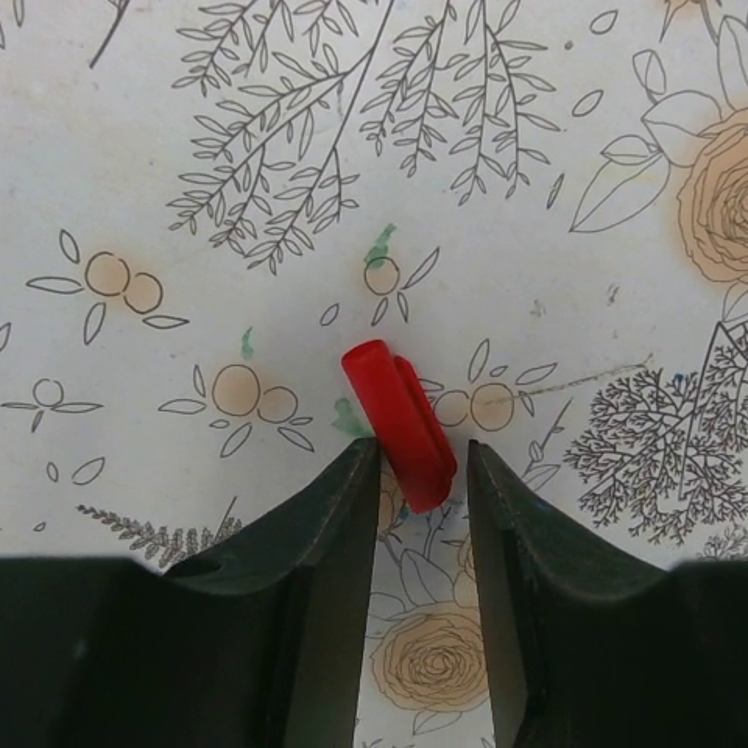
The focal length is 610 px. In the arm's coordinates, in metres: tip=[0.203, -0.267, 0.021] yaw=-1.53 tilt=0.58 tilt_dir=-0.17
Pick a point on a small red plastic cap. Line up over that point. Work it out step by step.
Small red plastic cap: at (384, 377)
Spot straight below the gripper: (423, 453)
Offset right in the image: about -0.009 m
Offset up in the image: about 0.021 m
Image right, in the arm's axes = (cos(yaw), sin(yaw)) = (cos(-1.53), sin(-1.53)) = (0.041, -0.999)
Image up, in the arm's axes = (-sin(yaw), cos(yaw)) = (0.999, 0.041)
Move = offset right * image right + offset up * image up = -0.009 * (0.041, -0.999) + 0.021 * (0.999, 0.041) = (0.021, 0.010) m
New position = tip + move = (0.203, -0.267) + (0.021, 0.010) = (0.224, -0.257) m
Length of the move = sqrt(0.021^2 + 0.010^2) = 0.023 m
Lined up already (within 0.02 m)? 0.023 >= 0.02, so no
